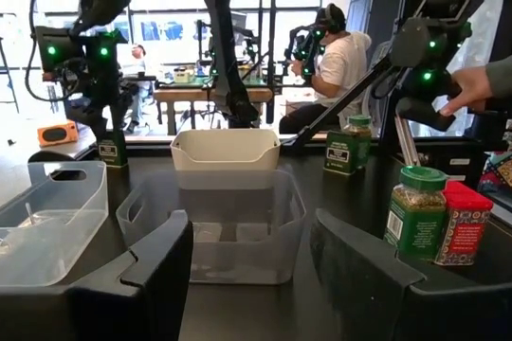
what sideways move puts the gripper in line with the green label at [413, 228]? Reply in plain English. Answer: Something like 21.7 centimetres right.
what sideways move puts the gripper in line with the green-lidded jar at [418, 203]? Reply in plain English. Answer: Something like 21.7 centimetres right.
what sideways move puts the gripper in line with the green lid at [422, 178]? Reply in plain English. Answer: Something like 21.9 centimetres right.
What is the vertical displacement of the green label at [413, 228] from the gripper axis in the end effector's frame? Reply in plain English. Answer: Nudge it 12.9 centimetres down.
